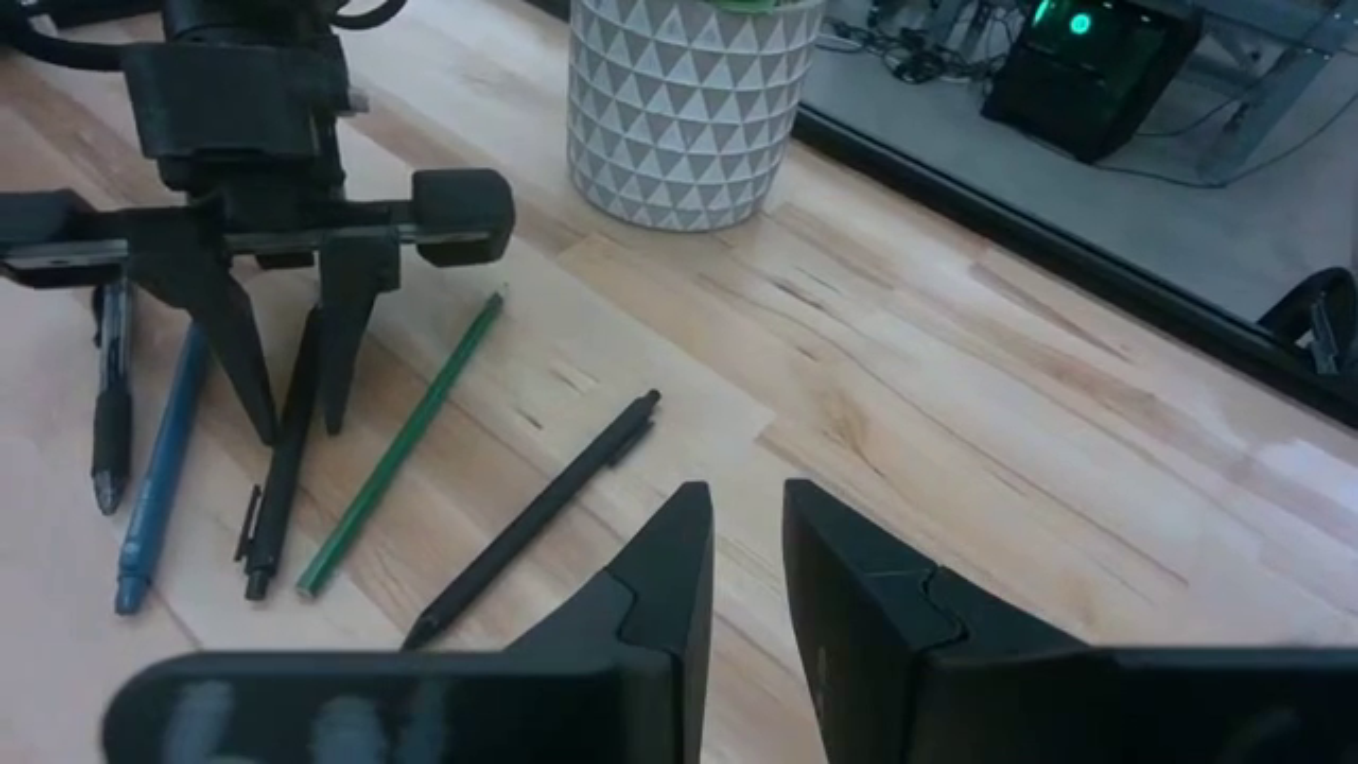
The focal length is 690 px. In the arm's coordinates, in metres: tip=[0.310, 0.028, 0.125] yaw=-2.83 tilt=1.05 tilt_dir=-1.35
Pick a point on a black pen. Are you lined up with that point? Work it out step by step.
Black pen: pixel (270, 506)
Spot straight below the gripper: (635, 728)
Error right in the image: about -0.137 m
Error up in the image: about 0.067 m
Image right, in the arm's axes = (cos(yaw), sin(yaw)) = (cos(-2.83), sin(-2.83)) = (-0.952, -0.307)
Image up, in the arm's axes = (-sin(yaw), cos(yaw)) = (0.307, -0.952)
Move = error right * image right + error up * image up = -0.137 * (-0.952, -0.307) + 0.067 * (0.307, -0.952) = (0.151, -0.022) m
New position = tip + move = (0.310, 0.028) + (0.151, -0.022) = (0.461, 0.006) m
Distance to move = sqrt(0.151^2 + (-0.022)^2) = 0.153 m
Lined up (within 0.02 m)? 0.153 >= 0.02, so no
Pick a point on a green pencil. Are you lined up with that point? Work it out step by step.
Green pencil: pixel (336, 544)
Spot straight below the gripper: (635, 728)
Error right in the image: about -0.111 m
Error up in the image: about 0.056 m
Image right, in the arm's axes = (cos(yaw), sin(yaw)) = (cos(-2.83), sin(-2.83)) = (-0.952, -0.307)
Image up, in the arm's axes = (-sin(yaw), cos(yaw)) = (0.307, -0.952)
Move = error right * image right + error up * image up = -0.111 * (-0.952, -0.307) + 0.056 * (0.307, -0.952) = (0.123, -0.019) m
New position = tip + move = (0.310, 0.028) + (0.123, -0.019) = (0.433, 0.009) m
Distance to move = sqrt(0.123^2 + (-0.019)^2) = 0.124 m
Lined up (within 0.02 m)? 0.124 >= 0.02, so no
